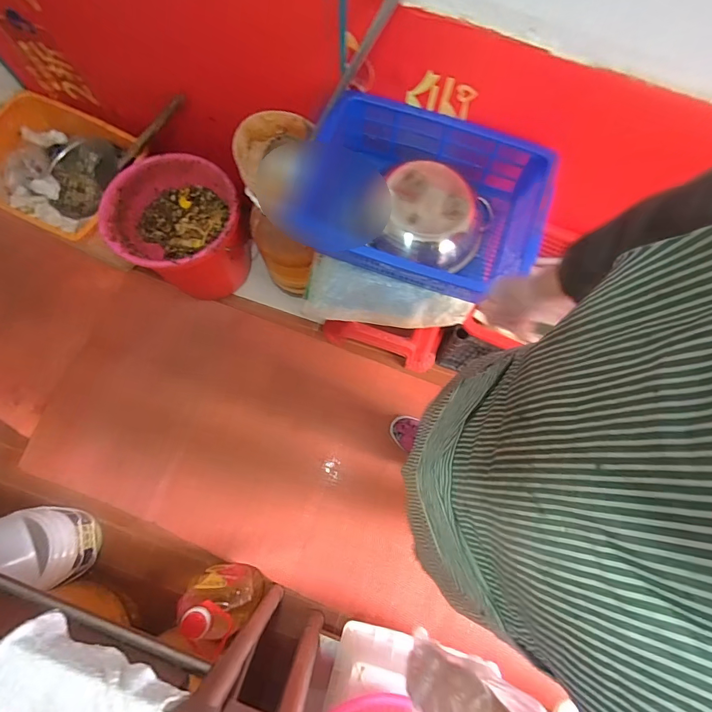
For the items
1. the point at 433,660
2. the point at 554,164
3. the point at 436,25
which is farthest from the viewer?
the point at 554,164

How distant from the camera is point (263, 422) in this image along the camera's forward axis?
1.358 metres

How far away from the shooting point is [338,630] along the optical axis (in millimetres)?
1182

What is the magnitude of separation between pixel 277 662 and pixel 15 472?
1036 mm

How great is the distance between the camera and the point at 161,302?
1.496 m

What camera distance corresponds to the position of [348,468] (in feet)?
4.388

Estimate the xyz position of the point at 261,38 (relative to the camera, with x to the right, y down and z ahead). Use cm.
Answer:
(-21.1, -70.4, 90.5)

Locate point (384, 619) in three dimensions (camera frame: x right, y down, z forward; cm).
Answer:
(8.3, 77.6, 120.4)

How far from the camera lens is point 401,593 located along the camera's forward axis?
1233 millimetres

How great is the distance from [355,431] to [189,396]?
585 millimetres

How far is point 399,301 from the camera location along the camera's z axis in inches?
37.29

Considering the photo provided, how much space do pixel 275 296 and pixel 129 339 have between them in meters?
0.551

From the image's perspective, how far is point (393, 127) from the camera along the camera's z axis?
0.923m

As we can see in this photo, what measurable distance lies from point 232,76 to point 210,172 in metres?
0.305

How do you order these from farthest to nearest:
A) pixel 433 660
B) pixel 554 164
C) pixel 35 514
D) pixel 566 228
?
pixel 35 514 > pixel 566 228 > pixel 554 164 > pixel 433 660

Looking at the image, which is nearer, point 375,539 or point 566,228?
point 566,228

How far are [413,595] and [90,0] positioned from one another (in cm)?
178.4

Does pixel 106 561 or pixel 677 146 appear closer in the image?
pixel 677 146

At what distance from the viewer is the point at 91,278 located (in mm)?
1528

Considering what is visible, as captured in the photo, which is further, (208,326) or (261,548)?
(208,326)

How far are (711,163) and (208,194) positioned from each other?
126.6 cm

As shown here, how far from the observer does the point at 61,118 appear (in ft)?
4.650

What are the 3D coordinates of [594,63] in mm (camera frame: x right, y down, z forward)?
(402, -492, 688)
